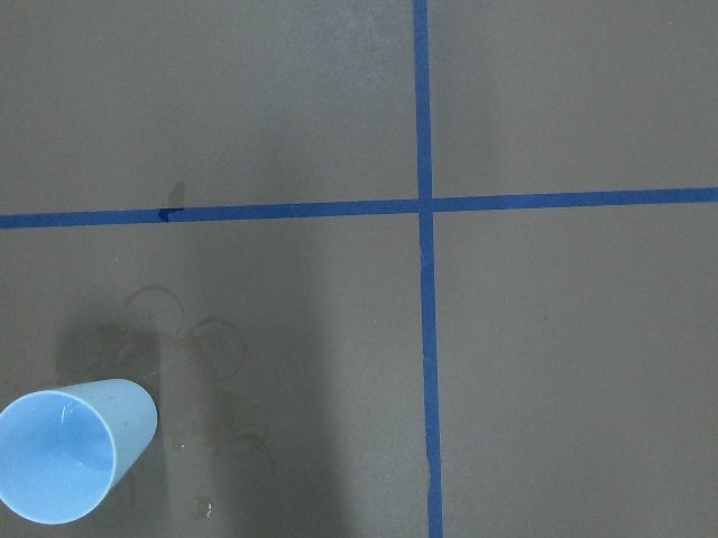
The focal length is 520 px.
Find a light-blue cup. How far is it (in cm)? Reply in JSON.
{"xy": [71, 439], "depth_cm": 35.9}
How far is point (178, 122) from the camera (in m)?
0.38
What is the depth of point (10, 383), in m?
0.38
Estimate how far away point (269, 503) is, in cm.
37.5
